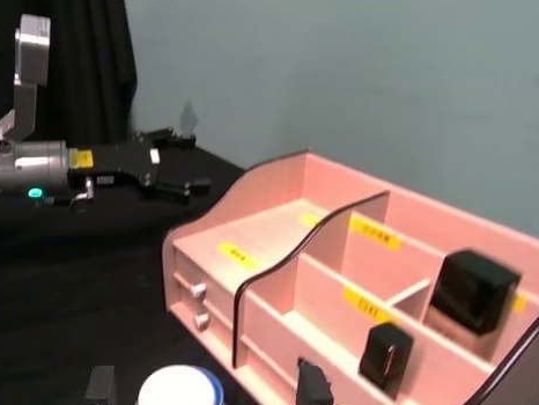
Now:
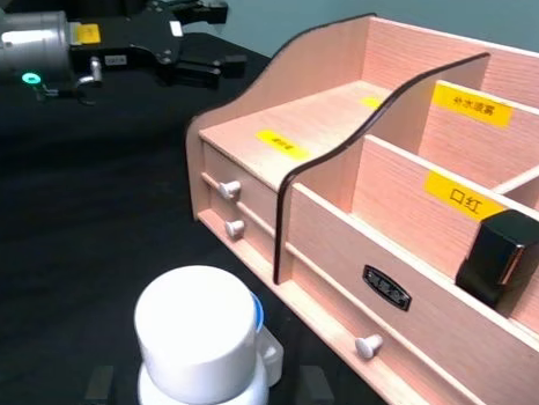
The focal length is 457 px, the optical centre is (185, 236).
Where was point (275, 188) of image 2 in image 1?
[233, 293]
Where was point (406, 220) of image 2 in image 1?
[331, 319]
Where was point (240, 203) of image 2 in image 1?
[205, 301]
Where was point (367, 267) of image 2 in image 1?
[299, 358]
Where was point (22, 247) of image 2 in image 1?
[19, 333]
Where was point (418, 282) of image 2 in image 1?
[333, 371]
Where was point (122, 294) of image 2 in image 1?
hidden
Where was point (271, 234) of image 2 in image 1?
[229, 328]
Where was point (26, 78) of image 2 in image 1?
[31, 193]
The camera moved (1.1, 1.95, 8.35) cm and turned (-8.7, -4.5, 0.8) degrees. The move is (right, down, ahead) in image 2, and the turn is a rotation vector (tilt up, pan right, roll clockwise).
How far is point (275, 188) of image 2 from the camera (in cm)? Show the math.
In image 1: (233, 293)
Lens distortion: small
Corrected for the turn = (233, 293) rotated by (8.7, 4.5, -0.8) degrees = (270, 223)
Parallax in y = 223 − 188 = 35 px
Pixels from centre = 223 − 236 = -13 px
Depth = (focal length × move down − pixels from centre × move ahead) / parallax = (457 × 1.95 − (-13) × 8.35) / 35 = (891.15 − (-108.55)) / 35 = 999.7 / 35 = 28.6 cm
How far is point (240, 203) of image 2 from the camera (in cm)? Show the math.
In image 1: (205, 301)
Lens distortion: small
Corrected for the turn = (205, 301) rotated by (8.7, 4.5, -0.8) degrees = (241, 231)
Parallax in y = 231 − 203 = 28 px
Pixels from centre = 231 − 236 = -5 px
Depth = (focal length × move down − pixels from centre × move ahead) / parallax = (457 × 1.95 − (-5) × 8.35) / 28 = (891.15 − (-41.75)) / 28 = 932.9 / 28 = 33.3 cm
